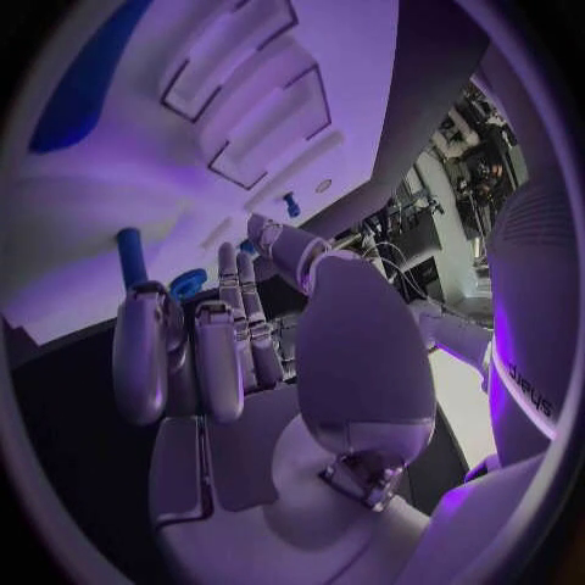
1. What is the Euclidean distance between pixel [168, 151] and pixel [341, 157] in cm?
16.2
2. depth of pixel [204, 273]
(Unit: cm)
23.9
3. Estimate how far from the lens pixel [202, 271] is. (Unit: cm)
23.7
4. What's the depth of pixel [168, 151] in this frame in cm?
6.2
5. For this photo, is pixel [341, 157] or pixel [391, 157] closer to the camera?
pixel [341, 157]
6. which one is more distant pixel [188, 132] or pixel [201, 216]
pixel [201, 216]
